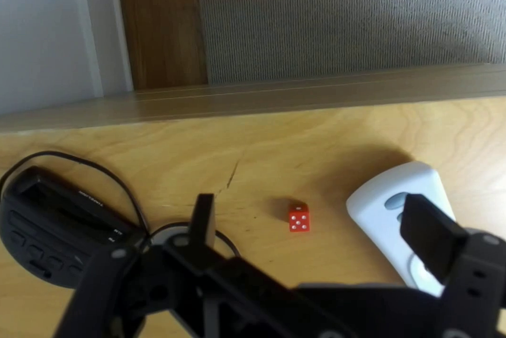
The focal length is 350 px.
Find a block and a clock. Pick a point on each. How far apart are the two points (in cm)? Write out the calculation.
Block: pixel (299, 219), depth ≈ 25.1 cm
Clock: pixel (62, 229), depth ≈ 23.8 cm
Difference in the image plane ≈ 16.4 cm
Depth difference = 25.1 − 23.8 = 1.3 cm
Total distance = √(difference in the image plane² + depth difference²) = √(16.4² + 1.3²) = 16.5 cm
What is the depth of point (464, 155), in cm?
24.2
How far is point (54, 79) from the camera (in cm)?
66.5
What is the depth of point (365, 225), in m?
0.23
